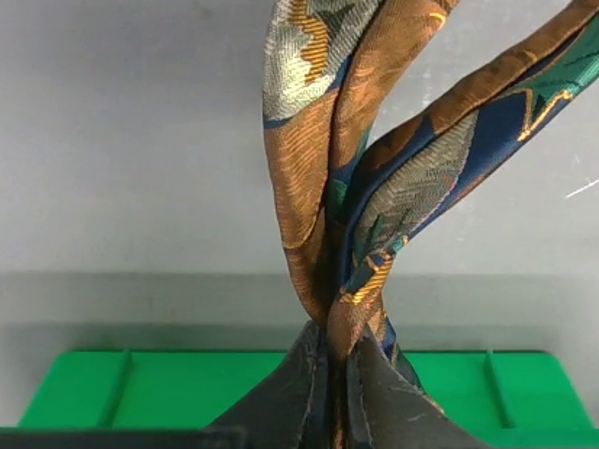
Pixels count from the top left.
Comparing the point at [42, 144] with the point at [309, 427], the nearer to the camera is the point at [309, 427].
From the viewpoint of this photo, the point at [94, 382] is 226 mm away.
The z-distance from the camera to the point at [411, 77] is 172 mm.
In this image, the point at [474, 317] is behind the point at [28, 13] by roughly 61 mm.
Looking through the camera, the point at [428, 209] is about 100 mm away.
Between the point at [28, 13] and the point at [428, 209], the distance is 130 mm.
